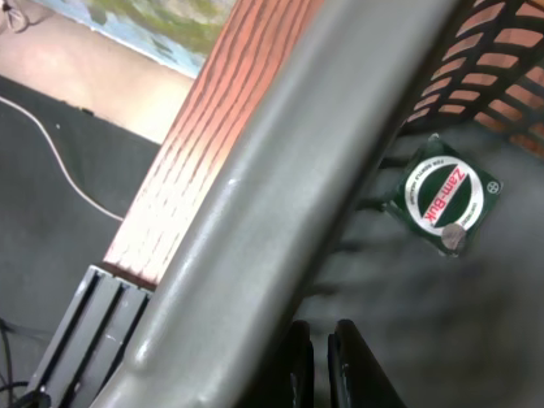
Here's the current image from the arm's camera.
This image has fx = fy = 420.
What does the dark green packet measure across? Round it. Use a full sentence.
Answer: The dark green packet is roughly 3 in across.
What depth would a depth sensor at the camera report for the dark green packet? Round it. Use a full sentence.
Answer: From the look of it, the dark green packet is 12 in from the camera.
